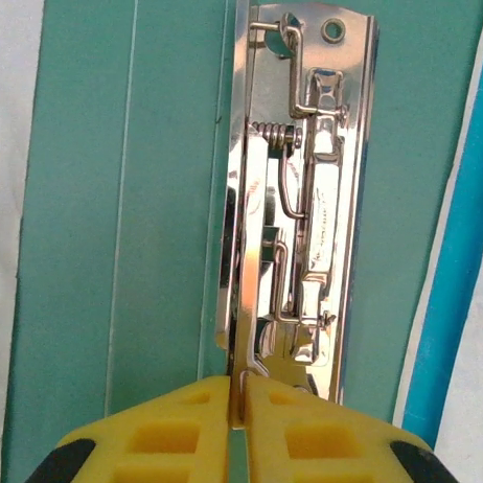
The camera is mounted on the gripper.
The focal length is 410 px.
1. If the image were rotated 90 degrees counterclockwise, would the blue strip seen at (473, 208) be below or above the metal clip seen at (313, 208)?
above
2. The blue strip seen at (473, 208) would end up on which side, left or right, if the picture were turned through 360°?
right
